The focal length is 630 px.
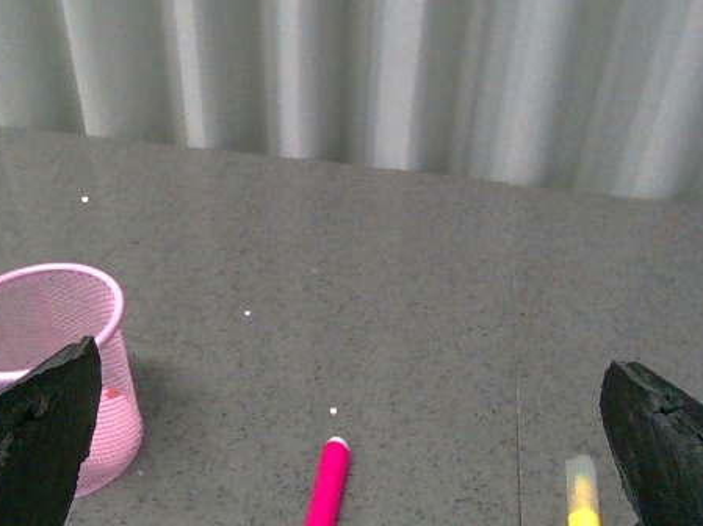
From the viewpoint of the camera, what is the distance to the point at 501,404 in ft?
1.322

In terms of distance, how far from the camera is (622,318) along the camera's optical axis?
483 millimetres

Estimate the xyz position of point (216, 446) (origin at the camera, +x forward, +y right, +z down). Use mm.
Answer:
(362, -78, 107)

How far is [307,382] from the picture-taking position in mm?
409

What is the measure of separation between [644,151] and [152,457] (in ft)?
1.764

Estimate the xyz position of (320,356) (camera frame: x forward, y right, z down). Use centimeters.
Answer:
(42.9, -2.2, 6.3)

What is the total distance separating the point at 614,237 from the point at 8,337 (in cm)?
50.0

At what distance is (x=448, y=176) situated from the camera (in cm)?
67.8

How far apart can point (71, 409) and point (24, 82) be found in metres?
0.763

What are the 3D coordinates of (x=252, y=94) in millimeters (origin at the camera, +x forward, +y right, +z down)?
(705, -114, -194)

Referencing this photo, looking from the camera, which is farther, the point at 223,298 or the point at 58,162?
the point at 58,162

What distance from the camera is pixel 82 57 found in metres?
0.664

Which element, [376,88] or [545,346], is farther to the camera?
[376,88]

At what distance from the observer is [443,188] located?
2.134 feet

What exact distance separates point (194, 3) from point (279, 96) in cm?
13.1

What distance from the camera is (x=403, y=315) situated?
0.471 meters

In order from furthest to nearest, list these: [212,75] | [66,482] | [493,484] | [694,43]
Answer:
[212,75] → [694,43] → [493,484] → [66,482]

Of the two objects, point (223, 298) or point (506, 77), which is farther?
point (506, 77)

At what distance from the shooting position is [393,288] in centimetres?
49.8

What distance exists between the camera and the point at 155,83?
0.705 meters

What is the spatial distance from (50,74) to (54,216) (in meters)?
0.263

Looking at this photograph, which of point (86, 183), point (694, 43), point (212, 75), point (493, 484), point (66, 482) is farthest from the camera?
point (212, 75)

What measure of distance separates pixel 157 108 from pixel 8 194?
8.05 inches
